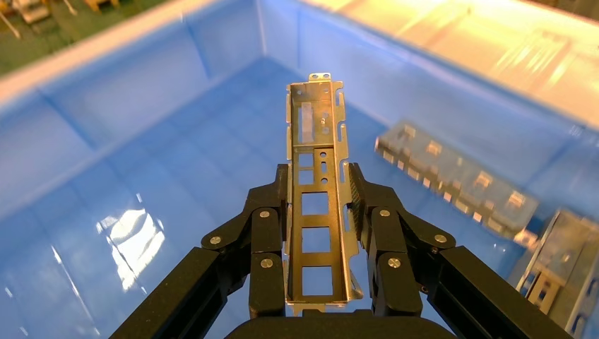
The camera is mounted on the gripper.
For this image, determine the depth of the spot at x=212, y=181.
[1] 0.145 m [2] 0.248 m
[2]
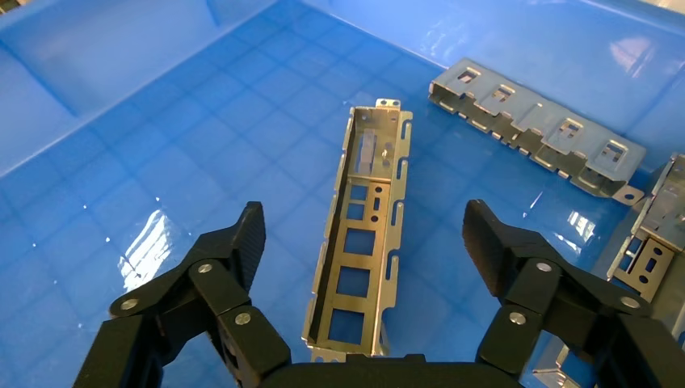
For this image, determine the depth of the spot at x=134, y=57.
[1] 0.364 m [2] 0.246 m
[2]
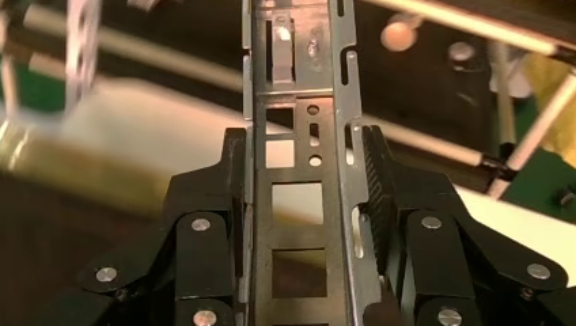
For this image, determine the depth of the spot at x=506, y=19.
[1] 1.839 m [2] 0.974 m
[2]
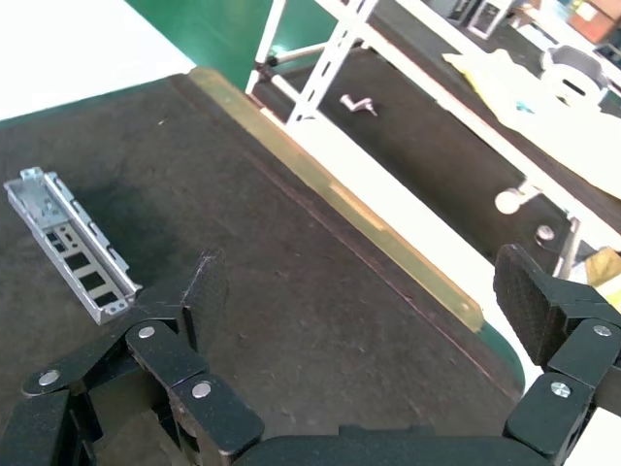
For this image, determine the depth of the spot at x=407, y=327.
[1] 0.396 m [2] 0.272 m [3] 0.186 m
[1]
